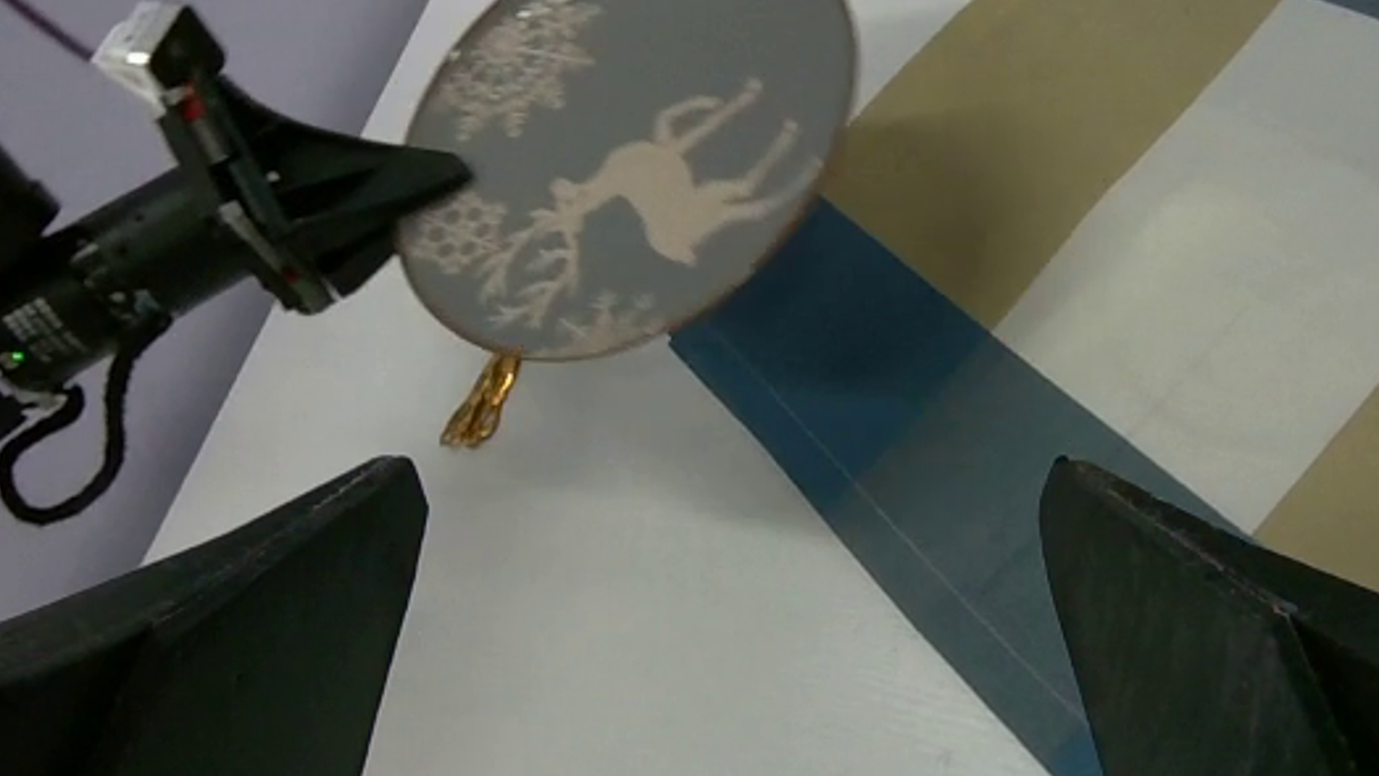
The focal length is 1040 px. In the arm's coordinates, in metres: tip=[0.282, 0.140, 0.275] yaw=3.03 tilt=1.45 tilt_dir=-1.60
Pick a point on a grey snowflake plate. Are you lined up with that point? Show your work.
Grey snowflake plate: at (643, 111)
Going straight down, the gripper lands at: (1164, 771)
Error right in the image ≈ -0.127 m
Error up in the image ≈ 0.250 m
Image right, in the arm's axes = (cos(yaw), sin(yaw)) = (cos(3.03), sin(3.03)) = (-0.994, 0.111)
Image up, in the arm's axes = (-sin(yaw), cos(yaw)) = (-0.111, -0.994)
Move = error right · image right + error up · image up = -0.127 · (-0.994, 0.111) + 0.250 · (-0.111, -0.994) = (0.098, -0.263) m
New position = tip + move = (0.282, 0.140) + (0.098, -0.263) = (0.380, -0.123) m
Length of the move = √(0.098² + (-0.263)²) = 0.281 m
Lined up (within 0.02 m)? 0.281 ≥ 0.02, so no
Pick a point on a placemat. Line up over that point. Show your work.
Placemat: at (1203, 219)
Going straight down, the gripper lands at: (1164, 771)
Error right in the image ≈ 0.060 m
Error up in the image ≈ 0.206 m
Image right, in the arm's axes = (cos(yaw), sin(yaw)) = (cos(3.03), sin(3.03)) = (-0.994, 0.111)
Image up, in the arm's axes = (-sin(yaw), cos(yaw)) = (-0.111, -0.994)
Move = error right · image right + error up · image up = 0.060 · (-0.994, 0.111) + 0.206 · (-0.111, -0.994) = (-0.083, -0.198) m
New position = tip + move = (0.282, 0.140) + (-0.083, -0.198) = (0.199, -0.058) m
Length of the move = √((-0.083)² + (-0.198)²) = 0.215 m
Lined up before the move (within 0.02 m)? 0.215 ≥ 0.02, so no
